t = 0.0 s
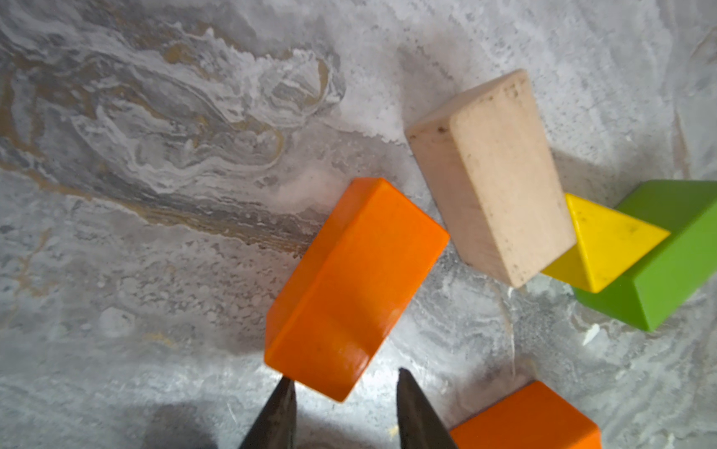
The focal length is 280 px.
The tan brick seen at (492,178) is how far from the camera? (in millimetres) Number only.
86

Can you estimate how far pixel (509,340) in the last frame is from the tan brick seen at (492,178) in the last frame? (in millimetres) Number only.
89

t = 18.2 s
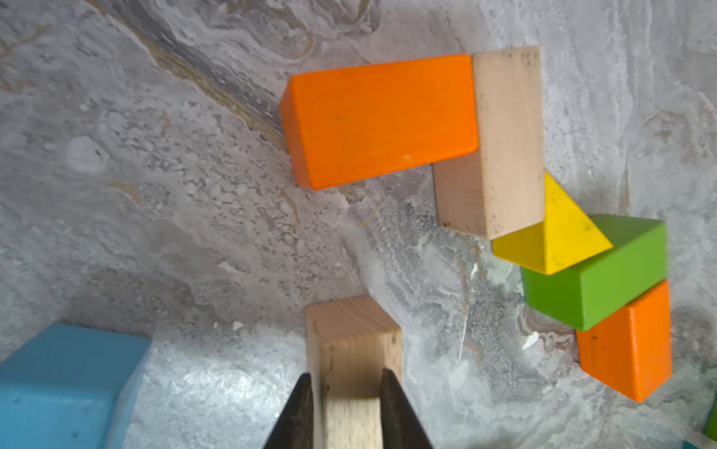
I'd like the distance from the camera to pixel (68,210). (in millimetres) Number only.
80

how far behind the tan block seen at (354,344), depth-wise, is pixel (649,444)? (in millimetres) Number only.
145

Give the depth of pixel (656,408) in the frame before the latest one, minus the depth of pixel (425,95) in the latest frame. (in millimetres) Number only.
95

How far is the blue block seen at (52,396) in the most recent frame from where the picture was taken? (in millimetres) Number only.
67

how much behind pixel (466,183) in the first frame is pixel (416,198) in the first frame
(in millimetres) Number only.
24

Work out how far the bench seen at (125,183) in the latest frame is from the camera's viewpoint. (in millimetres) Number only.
84

